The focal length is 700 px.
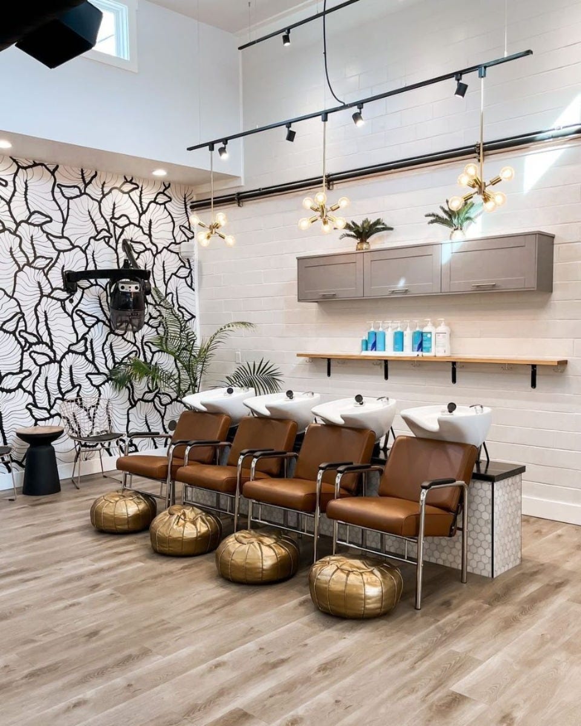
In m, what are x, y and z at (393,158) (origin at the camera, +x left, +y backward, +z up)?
(-0.90, -6.16, 1.81)

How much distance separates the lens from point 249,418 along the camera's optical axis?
529 centimetres

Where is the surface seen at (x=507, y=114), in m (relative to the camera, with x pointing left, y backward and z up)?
(-1.68, -5.42, 1.93)

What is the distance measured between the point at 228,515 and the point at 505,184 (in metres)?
3.36

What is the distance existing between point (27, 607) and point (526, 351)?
152 inches

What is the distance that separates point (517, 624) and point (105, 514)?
9.31 ft

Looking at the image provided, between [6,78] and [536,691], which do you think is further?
[6,78]

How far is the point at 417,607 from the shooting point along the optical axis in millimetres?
3629

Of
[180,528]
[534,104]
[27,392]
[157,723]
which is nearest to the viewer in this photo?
[157,723]

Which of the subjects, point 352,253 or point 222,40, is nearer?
point 352,253

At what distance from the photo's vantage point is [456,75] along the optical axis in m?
4.56

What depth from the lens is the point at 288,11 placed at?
6797 millimetres

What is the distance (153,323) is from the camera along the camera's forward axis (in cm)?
757

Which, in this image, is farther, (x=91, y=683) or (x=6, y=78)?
(x=6, y=78)

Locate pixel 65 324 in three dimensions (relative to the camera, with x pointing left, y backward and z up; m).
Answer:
(2.19, -6.78, 0.37)

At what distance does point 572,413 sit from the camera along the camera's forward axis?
203 inches

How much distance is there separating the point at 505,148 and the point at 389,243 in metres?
1.27

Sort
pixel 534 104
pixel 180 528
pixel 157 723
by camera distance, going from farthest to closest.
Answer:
pixel 534 104 > pixel 180 528 > pixel 157 723

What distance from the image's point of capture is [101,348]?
23.2ft

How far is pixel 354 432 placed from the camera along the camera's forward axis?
4562mm

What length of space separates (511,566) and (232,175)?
4931 mm

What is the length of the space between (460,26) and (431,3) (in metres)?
0.38

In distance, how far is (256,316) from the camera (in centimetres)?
744
